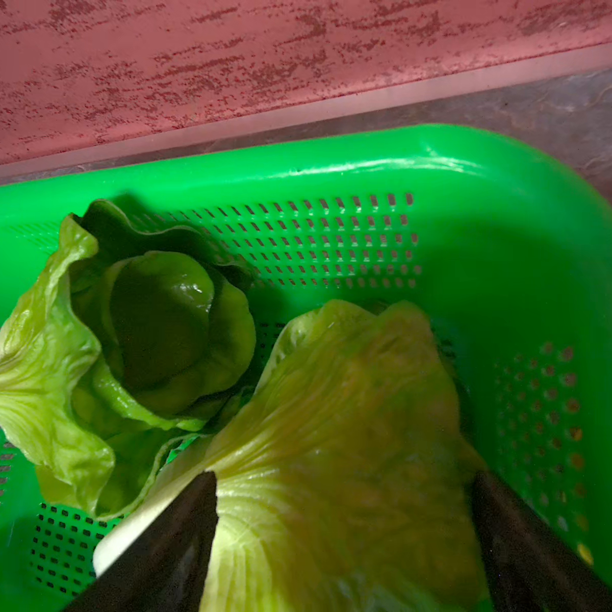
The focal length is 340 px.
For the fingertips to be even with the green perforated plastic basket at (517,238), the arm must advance 2 in.
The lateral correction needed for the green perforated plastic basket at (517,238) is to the right.
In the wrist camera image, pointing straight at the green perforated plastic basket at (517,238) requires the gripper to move up.
